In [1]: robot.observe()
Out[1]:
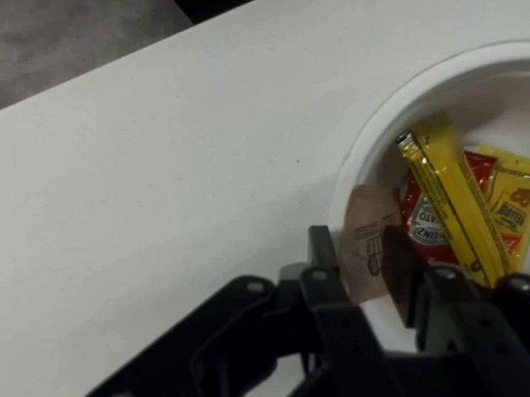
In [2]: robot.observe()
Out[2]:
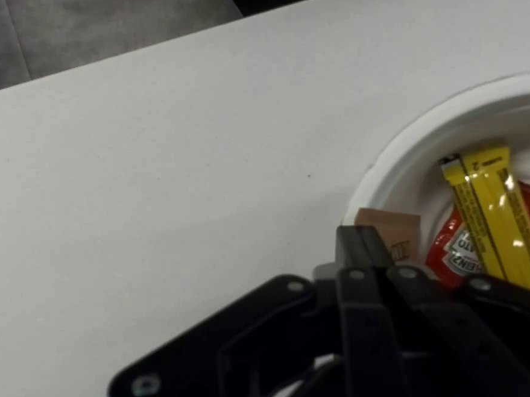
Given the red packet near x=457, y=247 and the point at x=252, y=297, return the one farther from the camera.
The red packet near x=457, y=247.
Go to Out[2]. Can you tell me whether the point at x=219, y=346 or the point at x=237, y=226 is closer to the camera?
The point at x=219, y=346.
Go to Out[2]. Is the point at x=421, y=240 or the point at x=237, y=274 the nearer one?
The point at x=421, y=240.
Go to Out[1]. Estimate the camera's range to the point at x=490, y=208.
21.6cm.
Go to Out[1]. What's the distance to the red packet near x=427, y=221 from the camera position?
20.9cm.
